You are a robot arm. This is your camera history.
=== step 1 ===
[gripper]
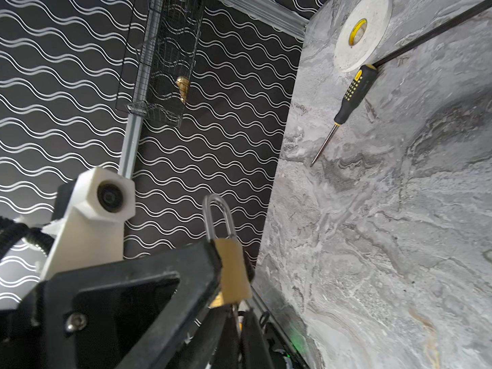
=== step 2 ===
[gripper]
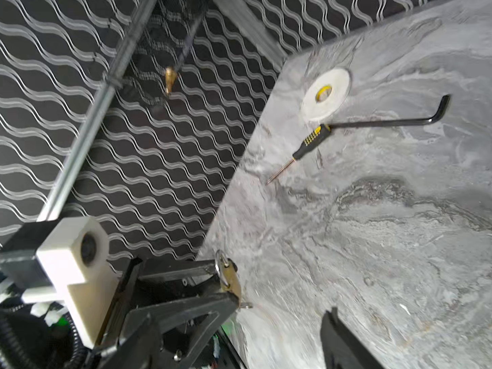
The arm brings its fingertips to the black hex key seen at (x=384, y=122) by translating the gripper 10.0 inches to the right, 0.8 inches up and 13.5 inches forward.
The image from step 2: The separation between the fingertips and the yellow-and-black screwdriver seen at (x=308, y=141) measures 17.6 inches.
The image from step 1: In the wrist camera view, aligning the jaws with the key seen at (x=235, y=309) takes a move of 0.0 inches to the left and 0.3 inches up.
